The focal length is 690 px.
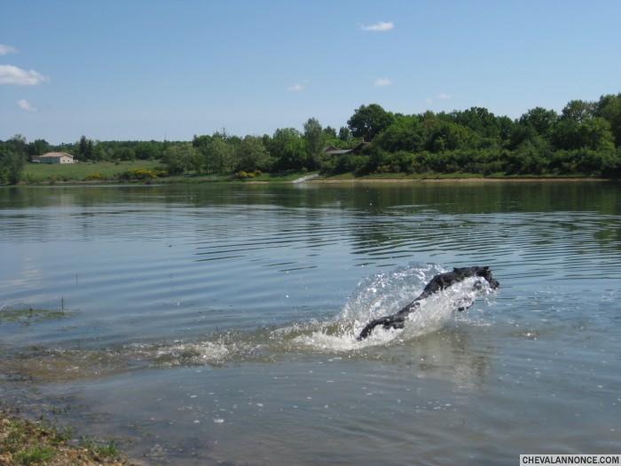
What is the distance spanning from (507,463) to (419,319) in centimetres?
614

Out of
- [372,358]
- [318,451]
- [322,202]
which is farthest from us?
[322,202]

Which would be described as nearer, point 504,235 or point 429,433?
point 429,433

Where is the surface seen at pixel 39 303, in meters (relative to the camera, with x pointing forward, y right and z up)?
(18.69, -7.37, -1.91)

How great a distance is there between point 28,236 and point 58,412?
27.8 metres

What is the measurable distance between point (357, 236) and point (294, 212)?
1704cm

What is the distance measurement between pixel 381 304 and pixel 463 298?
2334mm

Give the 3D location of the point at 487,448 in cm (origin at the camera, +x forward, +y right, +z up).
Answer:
(888, 229, -279)

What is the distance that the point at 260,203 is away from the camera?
61719mm

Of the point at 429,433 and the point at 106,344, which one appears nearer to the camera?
the point at 429,433

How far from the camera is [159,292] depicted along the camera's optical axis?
64.8 feet

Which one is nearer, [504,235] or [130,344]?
[130,344]

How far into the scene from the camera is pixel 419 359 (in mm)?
12594

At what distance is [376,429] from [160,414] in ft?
10.5

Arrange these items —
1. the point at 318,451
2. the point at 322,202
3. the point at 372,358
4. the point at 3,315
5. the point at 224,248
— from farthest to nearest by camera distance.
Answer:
1. the point at 322,202
2. the point at 224,248
3. the point at 3,315
4. the point at 372,358
5. the point at 318,451

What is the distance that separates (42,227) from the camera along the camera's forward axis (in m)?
40.8

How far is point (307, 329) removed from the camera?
590 inches

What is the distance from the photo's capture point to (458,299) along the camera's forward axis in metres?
14.9

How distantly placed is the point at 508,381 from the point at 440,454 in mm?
3100

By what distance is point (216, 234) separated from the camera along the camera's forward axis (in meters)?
34.8

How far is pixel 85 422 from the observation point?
32.0 ft

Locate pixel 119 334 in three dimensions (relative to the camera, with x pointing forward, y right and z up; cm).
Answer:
(1503, -418, -221)

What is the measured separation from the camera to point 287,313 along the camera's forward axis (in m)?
16.6
